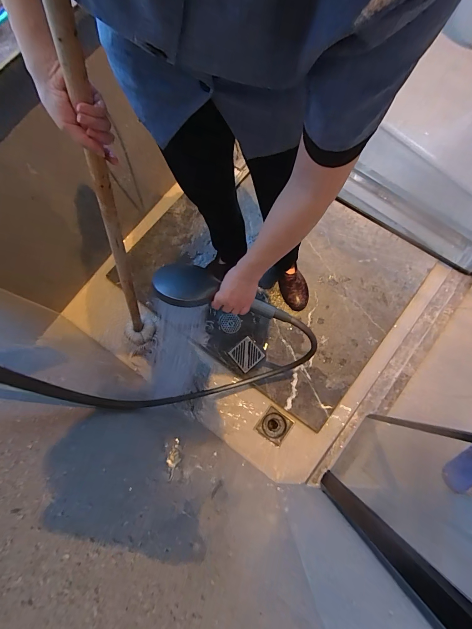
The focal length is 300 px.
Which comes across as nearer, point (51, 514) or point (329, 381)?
point (51, 514)

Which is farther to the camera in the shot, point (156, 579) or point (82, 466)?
point (82, 466)

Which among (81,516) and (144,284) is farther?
(144,284)

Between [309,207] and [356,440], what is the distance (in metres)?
0.793

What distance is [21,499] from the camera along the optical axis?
8.87 inches

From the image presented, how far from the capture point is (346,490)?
0.813m

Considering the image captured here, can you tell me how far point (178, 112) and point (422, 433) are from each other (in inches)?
44.68

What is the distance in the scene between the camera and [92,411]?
45.9 cm

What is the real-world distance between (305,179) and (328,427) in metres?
0.822

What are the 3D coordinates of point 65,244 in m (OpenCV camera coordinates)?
(-0.498, -0.205, 0.864)

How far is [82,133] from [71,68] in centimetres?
6.8

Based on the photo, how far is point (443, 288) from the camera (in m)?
1.034

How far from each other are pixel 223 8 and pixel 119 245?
465mm

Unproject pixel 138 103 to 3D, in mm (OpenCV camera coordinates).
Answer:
(-156, -336, 470)

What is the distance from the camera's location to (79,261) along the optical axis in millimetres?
938

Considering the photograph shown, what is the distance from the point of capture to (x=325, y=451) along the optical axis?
0.923m

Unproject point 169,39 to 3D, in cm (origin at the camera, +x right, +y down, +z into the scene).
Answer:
(-4.8, -20.1, 21.6)

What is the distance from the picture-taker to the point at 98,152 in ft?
1.345

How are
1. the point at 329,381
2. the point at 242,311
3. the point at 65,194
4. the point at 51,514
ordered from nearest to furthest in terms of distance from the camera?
the point at 51,514
the point at 242,311
the point at 65,194
the point at 329,381

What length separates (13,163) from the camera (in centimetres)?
65.0

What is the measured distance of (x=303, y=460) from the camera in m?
0.929

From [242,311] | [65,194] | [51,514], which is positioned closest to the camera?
[51,514]

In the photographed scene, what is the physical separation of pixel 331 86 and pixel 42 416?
0.443 m
